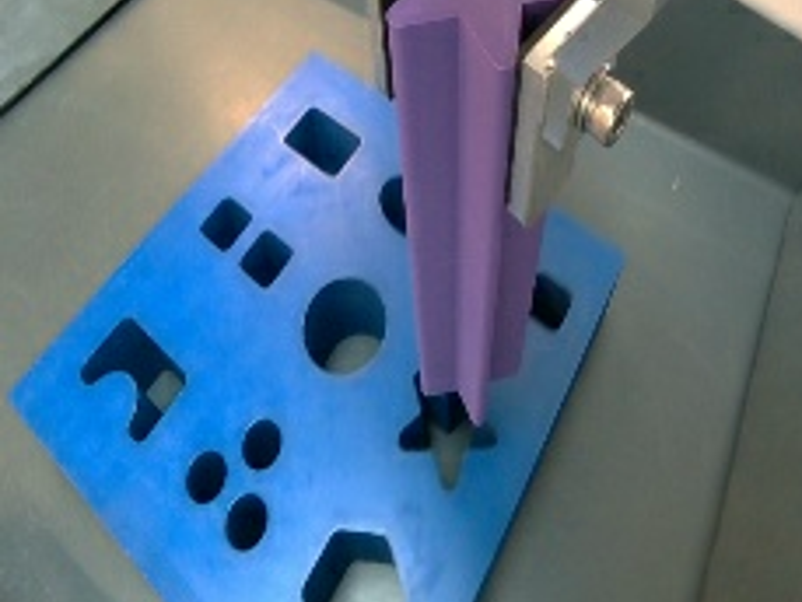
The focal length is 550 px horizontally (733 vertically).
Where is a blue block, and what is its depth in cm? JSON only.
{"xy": [197, 407], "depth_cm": 26.4}
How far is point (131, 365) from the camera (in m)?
0.303
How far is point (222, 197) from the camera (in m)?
0.320
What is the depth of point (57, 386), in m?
0.270
